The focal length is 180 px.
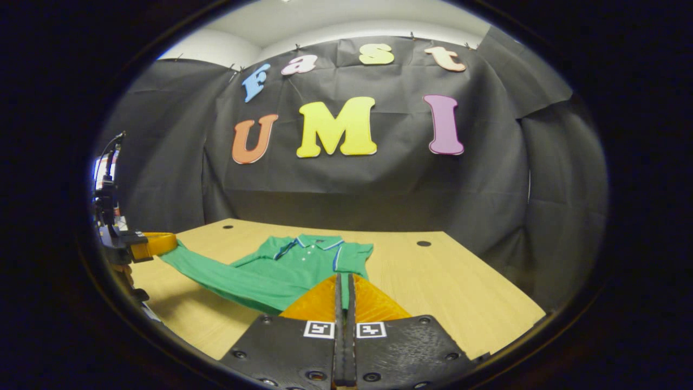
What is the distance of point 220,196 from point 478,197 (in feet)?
4.286

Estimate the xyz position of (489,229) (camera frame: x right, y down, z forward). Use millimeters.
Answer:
(598, 144, 542)

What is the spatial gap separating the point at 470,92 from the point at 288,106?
2.970 feet

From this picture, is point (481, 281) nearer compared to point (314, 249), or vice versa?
point (481, 281)

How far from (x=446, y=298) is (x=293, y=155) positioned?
0.788 m

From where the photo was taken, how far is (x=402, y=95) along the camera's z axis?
1.999 feet

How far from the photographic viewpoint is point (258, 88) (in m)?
0.786

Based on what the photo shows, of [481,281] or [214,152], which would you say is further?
[214,152]

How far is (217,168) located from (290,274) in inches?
33.59

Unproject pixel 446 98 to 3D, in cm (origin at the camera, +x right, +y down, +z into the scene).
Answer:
(41.6, -48.1, 51.8)

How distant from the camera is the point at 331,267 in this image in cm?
42.3

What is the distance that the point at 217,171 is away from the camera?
79.1 centimetres

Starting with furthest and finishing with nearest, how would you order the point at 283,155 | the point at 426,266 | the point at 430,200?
the point at 283,155, the point at 430,200, the point at 426,266

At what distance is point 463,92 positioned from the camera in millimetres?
502

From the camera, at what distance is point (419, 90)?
22.96 inches

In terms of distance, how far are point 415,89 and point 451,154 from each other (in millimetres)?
378

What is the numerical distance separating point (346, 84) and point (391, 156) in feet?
1.612

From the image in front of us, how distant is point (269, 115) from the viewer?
75.7cm

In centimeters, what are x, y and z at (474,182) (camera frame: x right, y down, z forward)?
(51.7, -8.2, 57.0)

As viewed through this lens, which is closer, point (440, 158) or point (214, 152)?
point (440, 158)

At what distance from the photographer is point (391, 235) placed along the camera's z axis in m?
0.679

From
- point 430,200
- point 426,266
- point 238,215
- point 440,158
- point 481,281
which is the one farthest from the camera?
point 238,215

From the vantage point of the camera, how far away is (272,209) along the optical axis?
770 millimetres
